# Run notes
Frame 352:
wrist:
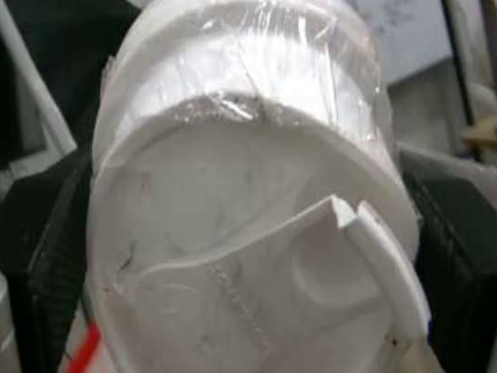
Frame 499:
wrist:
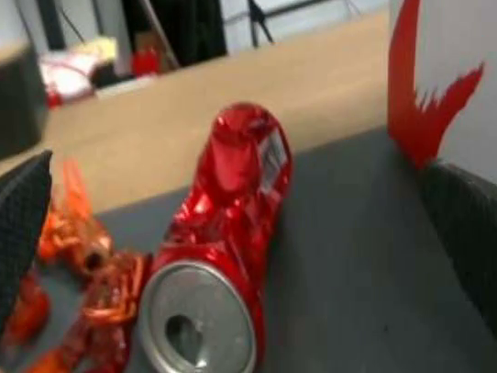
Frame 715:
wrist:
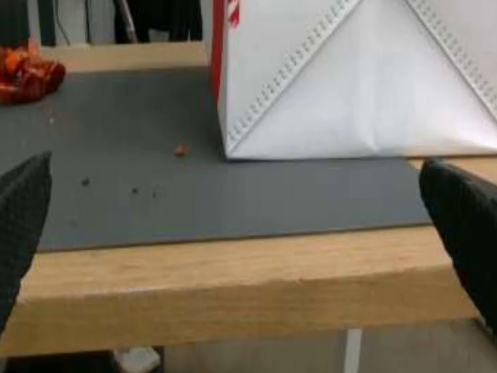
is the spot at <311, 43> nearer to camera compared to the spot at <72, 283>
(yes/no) No.
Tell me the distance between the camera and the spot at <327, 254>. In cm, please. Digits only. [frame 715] 21.5
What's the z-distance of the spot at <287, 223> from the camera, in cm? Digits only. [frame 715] 23.7
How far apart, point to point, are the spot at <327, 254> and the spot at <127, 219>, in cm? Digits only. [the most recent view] 10.5
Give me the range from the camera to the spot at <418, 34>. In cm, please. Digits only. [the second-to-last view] 24.2
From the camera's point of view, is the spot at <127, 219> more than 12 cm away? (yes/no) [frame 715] Yes.
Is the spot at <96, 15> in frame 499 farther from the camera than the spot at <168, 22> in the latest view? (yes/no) No.
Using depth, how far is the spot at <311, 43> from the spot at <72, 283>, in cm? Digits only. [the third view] 18.1
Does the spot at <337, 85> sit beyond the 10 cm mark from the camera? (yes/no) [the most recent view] Yes.
